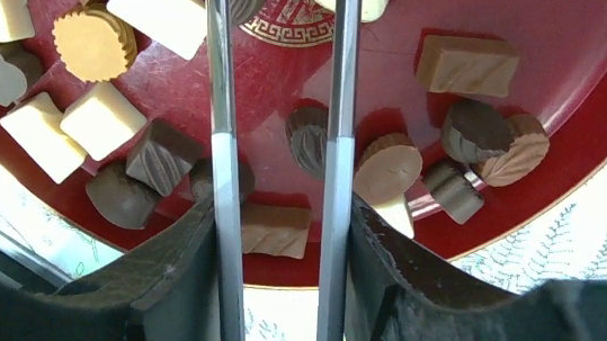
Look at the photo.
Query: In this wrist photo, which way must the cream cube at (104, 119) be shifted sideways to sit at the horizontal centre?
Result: Right.
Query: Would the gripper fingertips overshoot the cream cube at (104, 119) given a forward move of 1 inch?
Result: No.
